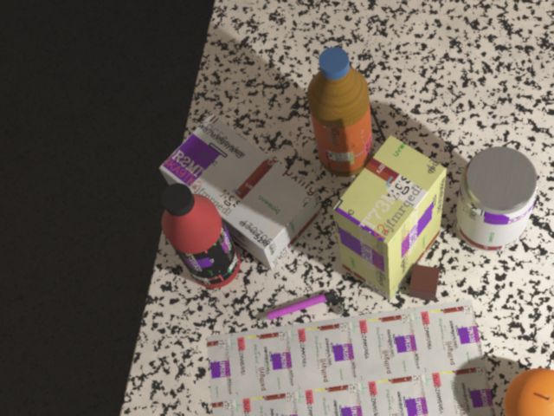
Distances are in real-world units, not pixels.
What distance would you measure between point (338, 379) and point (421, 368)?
8.9 centimetres

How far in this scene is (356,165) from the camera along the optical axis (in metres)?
1.016

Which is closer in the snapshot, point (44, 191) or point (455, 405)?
point (455, 405)

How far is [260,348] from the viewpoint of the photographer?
0.969 meters

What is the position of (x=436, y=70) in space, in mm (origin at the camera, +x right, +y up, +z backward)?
(198, 170, -1080)

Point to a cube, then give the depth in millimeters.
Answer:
(423, 282), 945 millimeters

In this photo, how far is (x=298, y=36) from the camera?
1.127 metres

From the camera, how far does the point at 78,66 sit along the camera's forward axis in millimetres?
2316

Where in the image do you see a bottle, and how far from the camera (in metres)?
(199, 237), 0.877 metres

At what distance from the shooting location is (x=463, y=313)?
0.956m

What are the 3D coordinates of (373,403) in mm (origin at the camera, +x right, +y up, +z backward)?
(103, -208, -930)

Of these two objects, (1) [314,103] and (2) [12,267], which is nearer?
(1) [314,103]

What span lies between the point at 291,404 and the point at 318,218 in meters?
0.216

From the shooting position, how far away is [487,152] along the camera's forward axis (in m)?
0.899

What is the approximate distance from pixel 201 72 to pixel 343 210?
14.82 inches

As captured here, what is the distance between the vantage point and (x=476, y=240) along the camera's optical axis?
957 millimetres

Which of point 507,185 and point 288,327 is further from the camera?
point 288,327

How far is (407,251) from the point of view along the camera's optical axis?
901 millimetres

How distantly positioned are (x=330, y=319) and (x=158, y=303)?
0.199 metres
